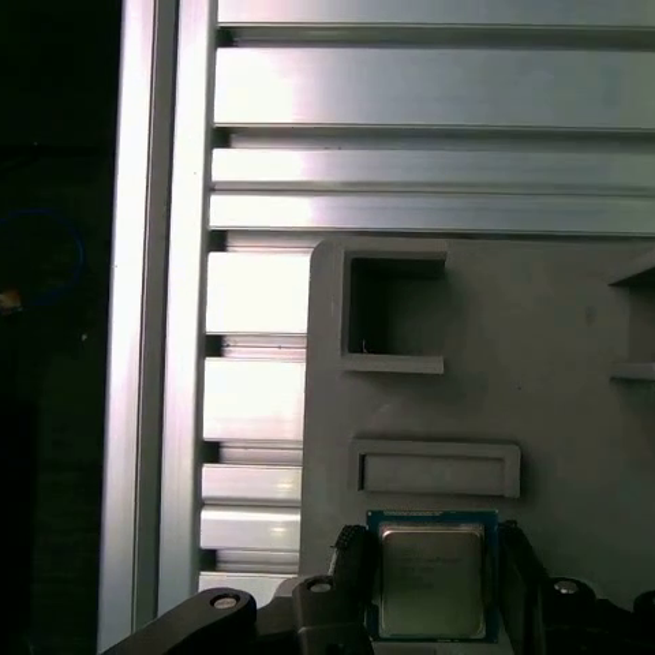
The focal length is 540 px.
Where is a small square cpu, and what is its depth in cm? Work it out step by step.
Position in the image: (435, 579)
Opposite edges: (378, 576), (494, 576)
Apparent size = 494 - 378 = 116 px
Actual size ≈ 3.1 cm
Depth = focal length × actual size / apparent size = 540 × 3.1 / 116 = 14.4 cm
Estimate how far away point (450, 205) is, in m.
0.203
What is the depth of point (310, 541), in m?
0.192
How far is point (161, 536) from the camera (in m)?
0.201
